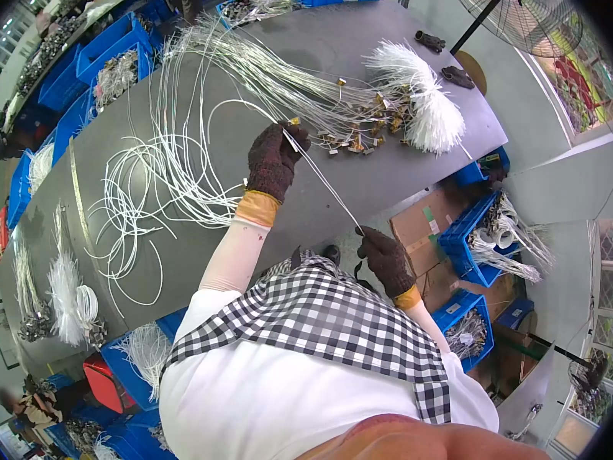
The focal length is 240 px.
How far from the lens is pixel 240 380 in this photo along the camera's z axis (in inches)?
6.91

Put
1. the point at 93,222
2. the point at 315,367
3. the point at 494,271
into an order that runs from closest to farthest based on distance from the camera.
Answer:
the point at 315,367, the point at 93,222, the point at 494,271

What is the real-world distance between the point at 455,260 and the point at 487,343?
657 mm

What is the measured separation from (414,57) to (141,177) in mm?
1012

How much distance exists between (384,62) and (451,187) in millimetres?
1138

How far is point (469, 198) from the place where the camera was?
1.312 m

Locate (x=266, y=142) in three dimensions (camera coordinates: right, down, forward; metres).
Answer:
(-0.066, -0.148, 0.377)

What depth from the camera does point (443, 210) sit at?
1435 mm

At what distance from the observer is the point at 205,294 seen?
34.0 cm

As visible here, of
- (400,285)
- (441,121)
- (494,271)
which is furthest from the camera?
(494,271)

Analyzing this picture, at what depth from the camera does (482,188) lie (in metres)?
1.204

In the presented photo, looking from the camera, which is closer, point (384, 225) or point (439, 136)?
point (439, 136)

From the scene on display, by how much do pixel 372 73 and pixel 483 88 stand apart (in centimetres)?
84.6

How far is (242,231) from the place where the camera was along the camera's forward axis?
372 millimetres

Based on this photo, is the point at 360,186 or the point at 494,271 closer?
the point at 360,186

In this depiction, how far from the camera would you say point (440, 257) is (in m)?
1.386

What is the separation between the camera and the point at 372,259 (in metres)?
0.438

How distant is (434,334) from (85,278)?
3.719ft

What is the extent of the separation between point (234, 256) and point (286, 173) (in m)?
0.165

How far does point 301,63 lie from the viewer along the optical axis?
0.696 meters

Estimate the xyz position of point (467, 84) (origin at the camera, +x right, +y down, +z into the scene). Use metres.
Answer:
(0.687, -0.607, 0.673)

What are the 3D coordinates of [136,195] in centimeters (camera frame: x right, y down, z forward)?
(-58.7, -12.2, 65.3)

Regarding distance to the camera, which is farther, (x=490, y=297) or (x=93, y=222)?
(x=490, y=297)
